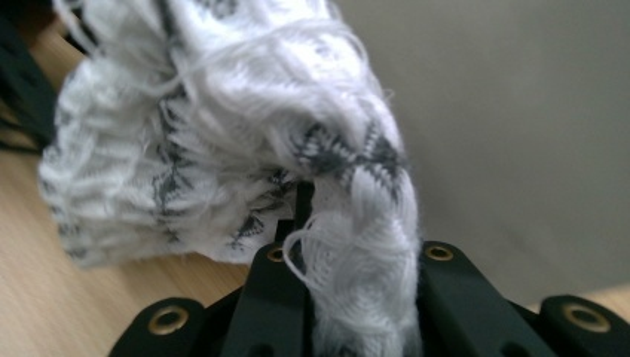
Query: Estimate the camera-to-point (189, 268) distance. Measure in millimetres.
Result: Around 150 millimeters.
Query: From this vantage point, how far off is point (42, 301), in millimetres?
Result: Estimated at 126 millimeters.
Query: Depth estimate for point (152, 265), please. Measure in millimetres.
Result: The depth is 146 millimeters.
